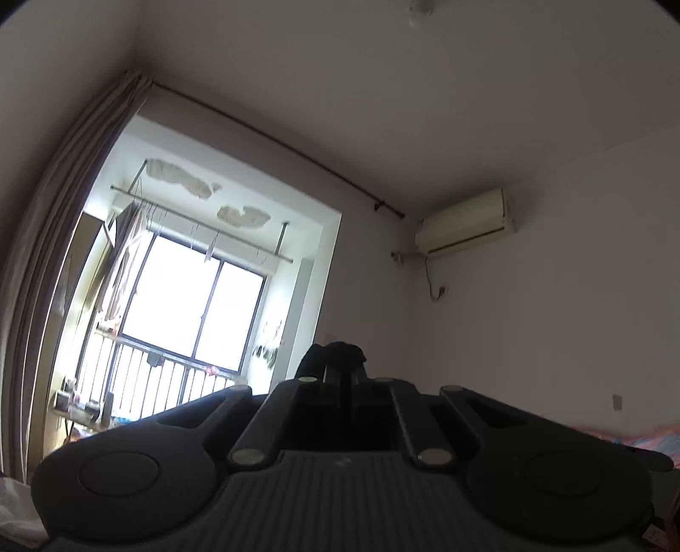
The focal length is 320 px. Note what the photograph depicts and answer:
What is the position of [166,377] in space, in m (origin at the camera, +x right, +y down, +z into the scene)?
(-1.892, 0.927, 2.956)

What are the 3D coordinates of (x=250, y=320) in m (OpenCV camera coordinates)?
(-1.081, 0.349, 3.606)

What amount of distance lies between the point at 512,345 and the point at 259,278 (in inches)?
116.10

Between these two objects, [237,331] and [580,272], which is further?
[237,331]

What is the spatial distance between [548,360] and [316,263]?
68.71 inches

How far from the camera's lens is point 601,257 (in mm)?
1284

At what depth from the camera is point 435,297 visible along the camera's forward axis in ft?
7.594

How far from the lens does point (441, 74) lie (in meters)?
1.347

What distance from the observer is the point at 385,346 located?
7.525 ft

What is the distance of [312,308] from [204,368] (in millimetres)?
1780

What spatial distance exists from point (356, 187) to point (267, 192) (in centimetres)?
69.7

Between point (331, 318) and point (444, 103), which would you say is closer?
point (444, 103)

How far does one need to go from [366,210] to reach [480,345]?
4.407 feet

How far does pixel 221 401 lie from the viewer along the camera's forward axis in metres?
0.085

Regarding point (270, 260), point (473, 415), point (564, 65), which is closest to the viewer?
point (473, 415)

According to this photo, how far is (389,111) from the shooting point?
170.2 cm

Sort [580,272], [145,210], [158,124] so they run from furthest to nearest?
[145,210] > [158,124] > [580,272]

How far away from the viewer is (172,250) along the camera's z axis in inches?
128.43

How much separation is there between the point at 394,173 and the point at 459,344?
1.308 meters

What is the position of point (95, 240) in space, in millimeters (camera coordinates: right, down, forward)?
(-1671, -337, 1655)

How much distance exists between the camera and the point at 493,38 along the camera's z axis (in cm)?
102.7

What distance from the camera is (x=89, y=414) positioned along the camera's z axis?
150.3 cm

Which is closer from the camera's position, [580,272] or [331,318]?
[580,272]
